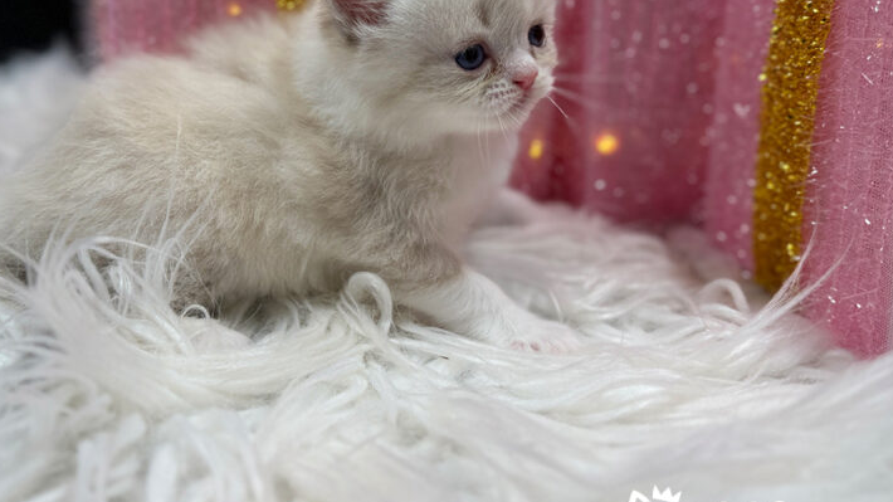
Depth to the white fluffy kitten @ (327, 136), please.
16 in
